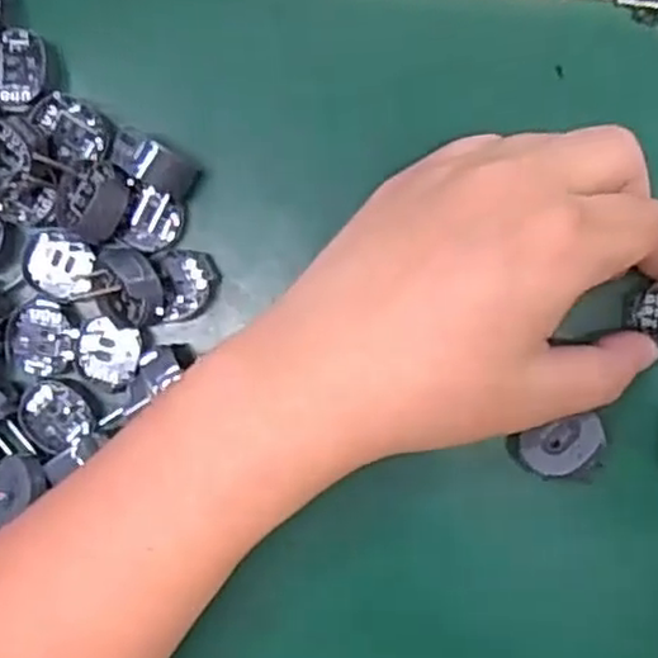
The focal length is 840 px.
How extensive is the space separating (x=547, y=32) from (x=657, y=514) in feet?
0.588

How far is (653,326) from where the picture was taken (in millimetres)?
308

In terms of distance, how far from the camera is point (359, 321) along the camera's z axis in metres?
0.251

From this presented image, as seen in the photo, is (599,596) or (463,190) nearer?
(463,190)

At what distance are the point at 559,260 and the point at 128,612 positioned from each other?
6.64 inches

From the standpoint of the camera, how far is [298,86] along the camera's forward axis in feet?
1.027

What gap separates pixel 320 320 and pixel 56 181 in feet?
0.388

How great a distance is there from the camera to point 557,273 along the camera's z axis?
0.246 m

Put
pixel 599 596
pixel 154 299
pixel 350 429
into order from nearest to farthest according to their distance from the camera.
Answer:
1. pixel 350 429
2. pixel 154 299
3. pixel 599 596

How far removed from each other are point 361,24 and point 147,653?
23.3cm

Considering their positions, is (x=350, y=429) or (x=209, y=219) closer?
(x=350, y=429)

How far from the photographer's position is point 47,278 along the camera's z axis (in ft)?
1.021

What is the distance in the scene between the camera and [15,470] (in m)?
0.303

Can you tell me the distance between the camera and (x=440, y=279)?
248mm

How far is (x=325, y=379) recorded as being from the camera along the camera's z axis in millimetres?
247

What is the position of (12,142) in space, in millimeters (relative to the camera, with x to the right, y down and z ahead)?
(-110, -64, 294)

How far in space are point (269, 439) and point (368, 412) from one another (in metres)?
0.030

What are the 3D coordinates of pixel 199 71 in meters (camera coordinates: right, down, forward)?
(-0.047, -0.092, 0.314)

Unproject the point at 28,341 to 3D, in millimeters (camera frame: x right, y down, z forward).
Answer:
(-113, 5, 311)

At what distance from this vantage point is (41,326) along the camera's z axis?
311 mm

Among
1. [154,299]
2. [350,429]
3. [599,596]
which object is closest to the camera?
[350,429]

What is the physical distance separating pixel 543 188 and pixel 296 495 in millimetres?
114

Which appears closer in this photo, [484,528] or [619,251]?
[619,251]
